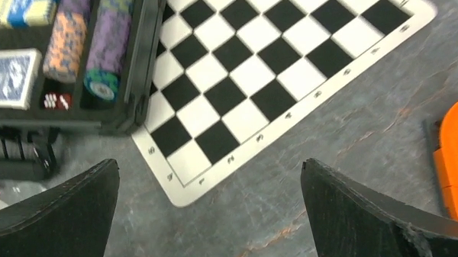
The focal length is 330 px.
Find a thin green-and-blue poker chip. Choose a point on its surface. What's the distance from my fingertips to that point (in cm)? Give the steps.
Where the fingertips would meet: at (209, 164), depth ≈ 15.0 cm
Thin green-and-blue poker chip: at (101, 80), depth ≈ 33.0 cm
Forward = object depth − fingertip depth = 33.0 − 15.0 = 18.0 cm
Right of the fingertips ≈ -11.0 cm
Down from the fingertips ≈ -6.4 cm
Straight-line distance = √(forward² + right² + down²) = √(18.0² + (-11.0)² + (-6.4)²) = 22.0 cm
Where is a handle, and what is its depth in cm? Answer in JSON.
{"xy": [35, 168], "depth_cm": 36.7}
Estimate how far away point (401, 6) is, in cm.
34.5
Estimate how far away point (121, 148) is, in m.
0.375
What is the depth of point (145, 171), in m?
0.360
